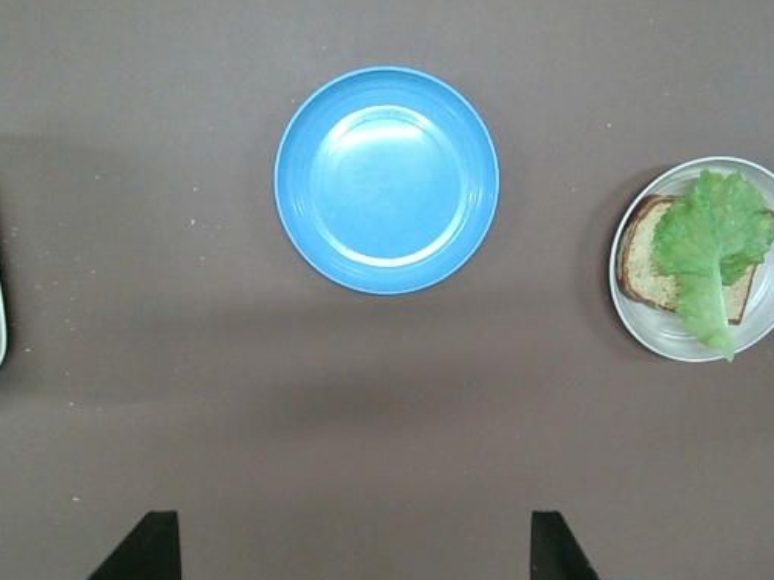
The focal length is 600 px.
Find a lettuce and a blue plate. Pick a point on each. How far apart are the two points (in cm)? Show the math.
Lettuce: pixel (716, 230), depth ≈ 53.8 cm
Blue plate: pixel (387, 168), depth ≈ 54.1 cm
Gap across the image ≈ 30.4 cm
Depth gap = 54.1 − 53.8 = 0.3 cm
Total distance = √(gap across the image² + depth gap²) = √(30.4² + 0.3²) = 30.4 cm
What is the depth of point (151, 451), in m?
0.586
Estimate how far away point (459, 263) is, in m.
0.549
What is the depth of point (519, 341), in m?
0.594
